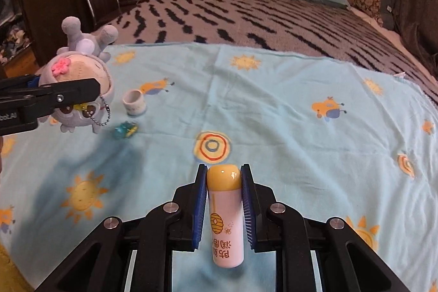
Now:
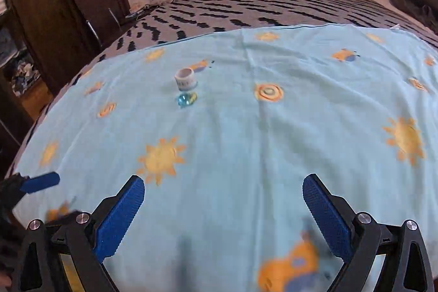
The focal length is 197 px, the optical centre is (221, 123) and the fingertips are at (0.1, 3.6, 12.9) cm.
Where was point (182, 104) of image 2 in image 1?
[121, 134]
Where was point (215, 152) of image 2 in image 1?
[129, 209]
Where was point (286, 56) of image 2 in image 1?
[253, 98]
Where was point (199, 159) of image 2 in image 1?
[114, 210]
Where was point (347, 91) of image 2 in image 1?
[307, 169]
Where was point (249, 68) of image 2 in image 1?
[205, 105]
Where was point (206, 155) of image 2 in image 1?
[121, 209]
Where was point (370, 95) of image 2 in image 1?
[335, 179]
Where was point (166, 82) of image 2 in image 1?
[119, 99]
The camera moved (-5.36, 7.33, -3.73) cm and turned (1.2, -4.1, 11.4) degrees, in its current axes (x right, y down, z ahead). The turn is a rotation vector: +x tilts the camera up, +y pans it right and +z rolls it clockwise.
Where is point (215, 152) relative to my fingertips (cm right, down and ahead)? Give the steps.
Match in image 1: (129, 209)
Lens distortion: too large to triangulate
Estimated depth ≈ 20.8 cm
Right of the camera = (x - centre x) * depth / focal length = (215 - 221) * 20.8 / 197 = -0.6 cm
Down from the camera = (y - centre y) * depth / focal length = (152 - 123) * 20.8 / 197 = 3.1 cm
Offset = (right, down, depth) - fingertips = (-0.6, 3.1, 20.8) - (0.1, 3.6, 12.9) = (-0.7, -0.5, 7.9) cm
Between the fingers? no
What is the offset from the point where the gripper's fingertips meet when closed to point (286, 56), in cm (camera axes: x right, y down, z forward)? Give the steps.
Match in image 1: (253, 98)
Lens distortion: too large to triangulate
Estimated depth ≈ 31.4 cm
Right of the camera ≈ 11.3 cm
Down from the camera ≈ -11.5 cm
Offset = (right, down, depth) - fingertips = (11.3, -11.5, 31.4) - (0.1, 3.6, 12.9) = (11.2, -15.1, 18.5) cm
Between the fingers? no
